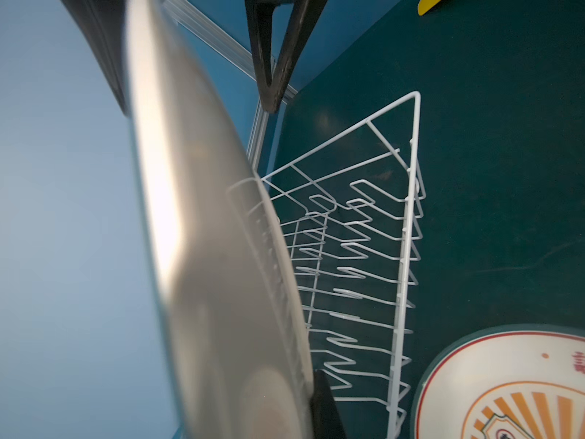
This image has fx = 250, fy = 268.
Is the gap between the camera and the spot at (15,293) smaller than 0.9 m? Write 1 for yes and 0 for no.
1
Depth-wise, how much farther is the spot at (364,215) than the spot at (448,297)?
about 0.111 m
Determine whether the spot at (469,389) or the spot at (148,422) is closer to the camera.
the spot at (469,389)
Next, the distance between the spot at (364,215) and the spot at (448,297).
about 0.150 m
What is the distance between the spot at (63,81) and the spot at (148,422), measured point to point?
about 0.631 m
